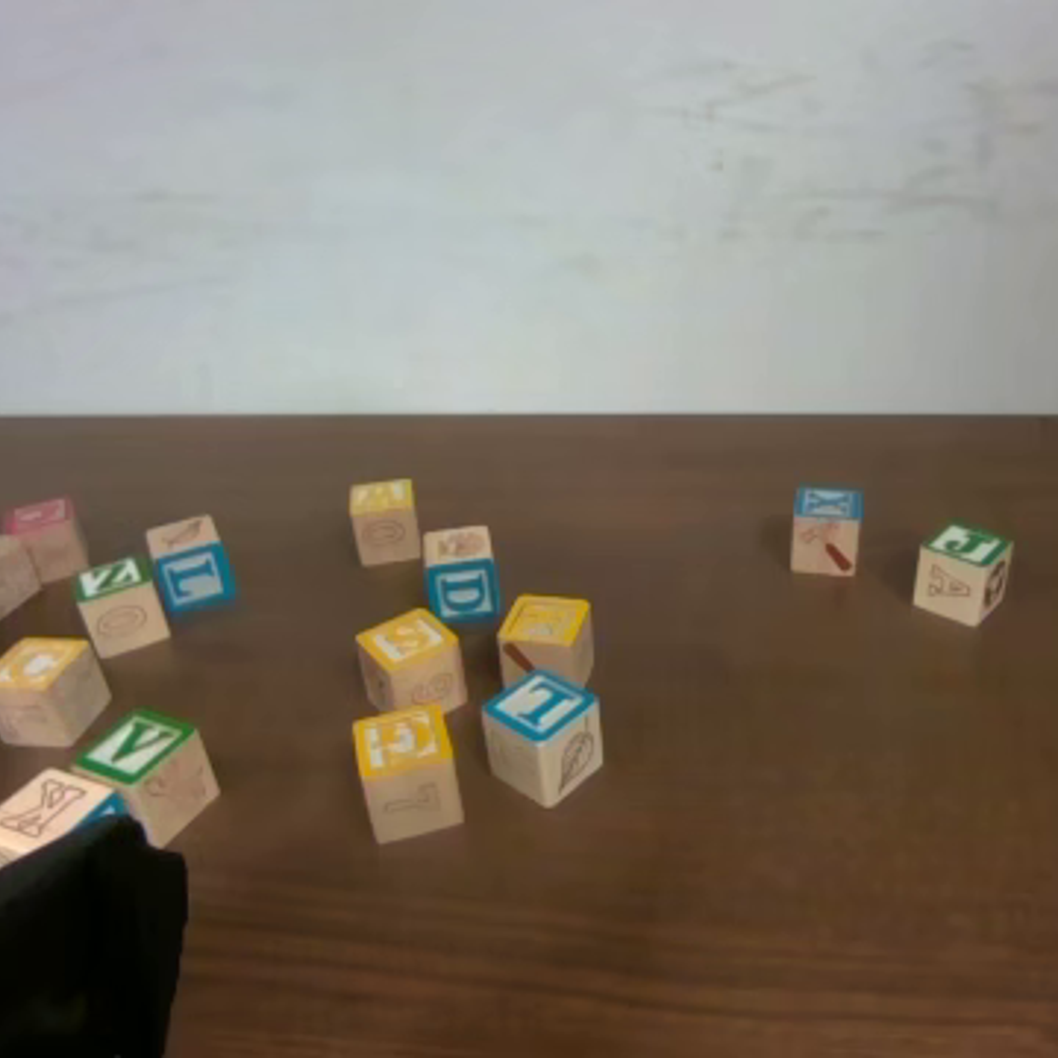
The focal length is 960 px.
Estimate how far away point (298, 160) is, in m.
0.570
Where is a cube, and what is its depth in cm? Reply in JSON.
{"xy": [542, 718], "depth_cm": 32.6}
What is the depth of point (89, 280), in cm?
62.0
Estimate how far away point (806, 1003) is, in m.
0.263
